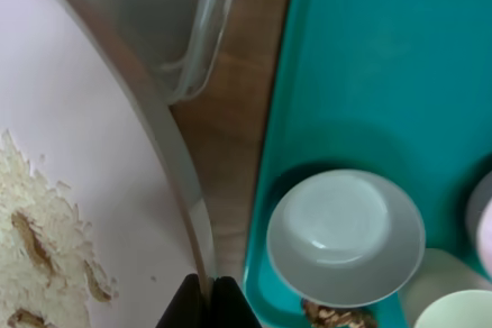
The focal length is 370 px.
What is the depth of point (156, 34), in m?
0.322
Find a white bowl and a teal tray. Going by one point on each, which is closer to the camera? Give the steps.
White bowl: at (347, 236), depth ≈ 33.2 cm
Teal tray: at (419, 37), depth ≈ 28.6 cm
Compare the depths: 28.6 < 33.2
Answer: teal tray
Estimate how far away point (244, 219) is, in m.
0.353
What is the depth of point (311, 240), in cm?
33.9
